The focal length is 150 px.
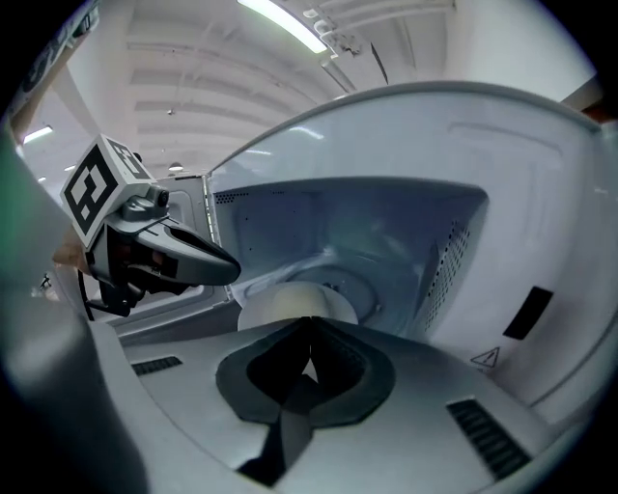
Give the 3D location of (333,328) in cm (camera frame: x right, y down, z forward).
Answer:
(1.4, 5.4, 8.8)

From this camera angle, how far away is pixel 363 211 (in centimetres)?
31.2

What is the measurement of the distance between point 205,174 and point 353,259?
0.347 m

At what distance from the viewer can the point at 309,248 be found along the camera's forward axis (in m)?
0.404

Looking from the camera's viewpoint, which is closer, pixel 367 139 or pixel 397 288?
pixel 367 139

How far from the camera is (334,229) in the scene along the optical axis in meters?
0.382

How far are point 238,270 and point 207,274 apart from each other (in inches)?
1.32

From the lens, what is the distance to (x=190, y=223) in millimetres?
187

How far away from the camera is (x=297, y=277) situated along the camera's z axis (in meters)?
0.294

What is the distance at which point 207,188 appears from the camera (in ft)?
0.622

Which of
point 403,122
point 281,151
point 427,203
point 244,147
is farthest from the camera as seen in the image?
point 427,203

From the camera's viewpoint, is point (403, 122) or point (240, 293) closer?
point (403, 122)

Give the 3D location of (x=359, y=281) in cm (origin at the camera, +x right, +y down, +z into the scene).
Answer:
(9.3, 6.8, 27.2)

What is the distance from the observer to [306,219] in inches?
15.04

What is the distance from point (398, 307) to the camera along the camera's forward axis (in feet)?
0.660

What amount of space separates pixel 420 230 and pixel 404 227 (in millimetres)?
33

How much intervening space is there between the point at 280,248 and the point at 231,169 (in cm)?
23.2

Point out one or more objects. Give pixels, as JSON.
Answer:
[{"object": "pale plate", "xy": [294, 301]}]
